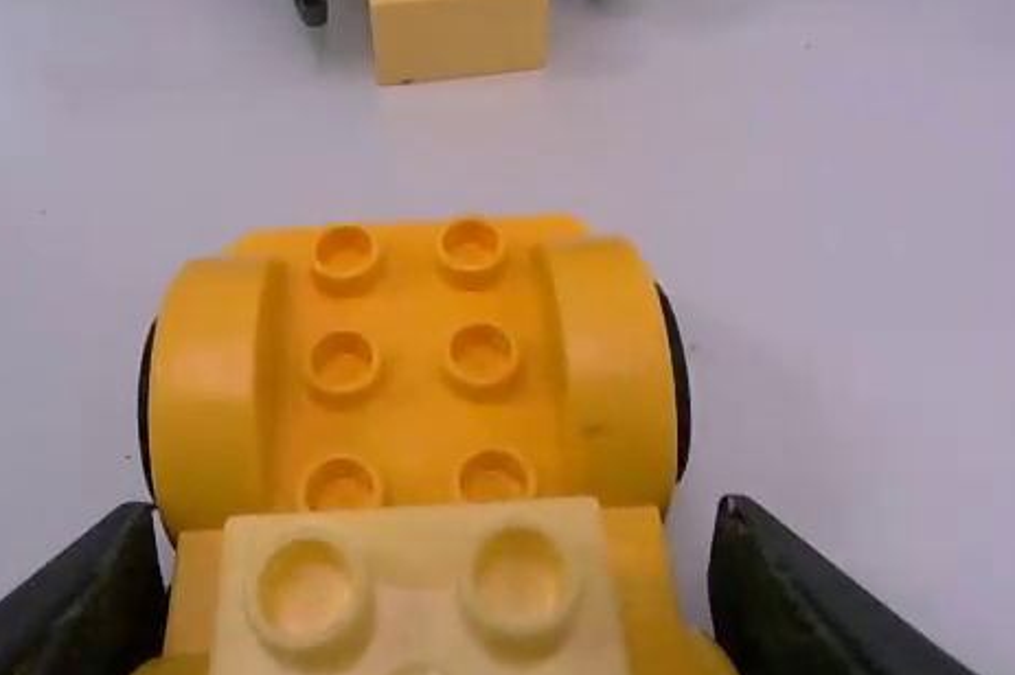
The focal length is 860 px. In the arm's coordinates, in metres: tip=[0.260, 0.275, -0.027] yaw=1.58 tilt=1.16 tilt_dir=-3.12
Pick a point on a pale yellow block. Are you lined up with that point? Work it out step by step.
Pale yellow block: at (419, 641)
Where the gripper would land if lowered vertically: (440, 551)
Offset right in the picture ≈ -0.001 m
Offset up in the picture ≈ -0.015 m
Picture right, in the arm's axes = (cos(yaw), sin(yaw)) = (cos(1.58), sin(1.58)) = (-0.009, 1.000)
Picture up, in the arm's axes = (-sin(yaw), cos(yaw)) = (-1.000, -0.009)
Move = offset right * picture right + offset up * picture up = -0.001 * (-0.009, 1.000) + (-0.015) * (-1.000, -0.009) = (0.015, -0.001) m
Goal = tip + move = (0.260, 0.275) + (0.015, -0.001) = (0.275, 0.274) m
Distance to move = sqrt(0.015^2 + (-0.001)^2) = 0.015 m
Lined up (within 0.02 m)? 0.015 < 0.02, so yes
